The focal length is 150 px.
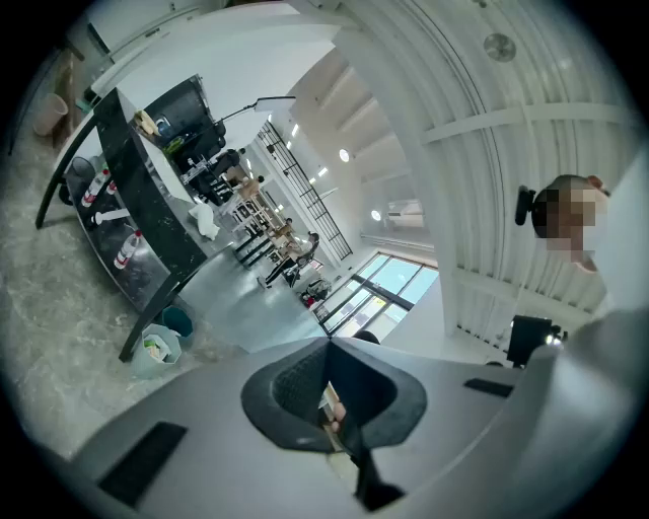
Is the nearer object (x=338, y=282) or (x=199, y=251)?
(x=199, y=251)

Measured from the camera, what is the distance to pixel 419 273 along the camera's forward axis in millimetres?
5186

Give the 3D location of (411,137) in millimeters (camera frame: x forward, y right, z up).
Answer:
(1220, 874, 1296)

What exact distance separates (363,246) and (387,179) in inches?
133.51

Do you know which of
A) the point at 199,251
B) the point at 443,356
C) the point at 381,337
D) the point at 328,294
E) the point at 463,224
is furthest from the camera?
the point at 328,294

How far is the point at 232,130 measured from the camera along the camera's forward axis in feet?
7.577

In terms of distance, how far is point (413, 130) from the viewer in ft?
3.799

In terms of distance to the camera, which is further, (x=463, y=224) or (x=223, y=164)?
(x=223, y=164)

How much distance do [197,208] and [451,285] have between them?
128.61 inches

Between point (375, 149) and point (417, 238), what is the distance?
12.156 feet

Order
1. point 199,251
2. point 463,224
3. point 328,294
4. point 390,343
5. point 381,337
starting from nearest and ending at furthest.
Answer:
1. point 199,251
2. point 463,224
3. point 390,343
4. point 381,337
5. point 328,294

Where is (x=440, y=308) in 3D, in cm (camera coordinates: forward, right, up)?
(357.4, 312.8, -132.4)

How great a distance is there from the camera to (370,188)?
611.7cm

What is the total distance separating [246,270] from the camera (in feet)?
10.379

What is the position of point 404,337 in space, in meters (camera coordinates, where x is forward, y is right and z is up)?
(3.707, 2.107, -2.102)

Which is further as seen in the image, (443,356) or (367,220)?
(367,220)

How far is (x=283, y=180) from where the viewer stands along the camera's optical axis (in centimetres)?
533.3

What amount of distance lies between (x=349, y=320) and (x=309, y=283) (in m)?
2.393

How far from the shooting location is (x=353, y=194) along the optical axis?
6.379 m

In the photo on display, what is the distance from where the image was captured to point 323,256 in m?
6.898

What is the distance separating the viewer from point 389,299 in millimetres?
5214

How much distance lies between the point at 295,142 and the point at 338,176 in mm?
2218

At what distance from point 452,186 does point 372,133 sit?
480.3 centimetres
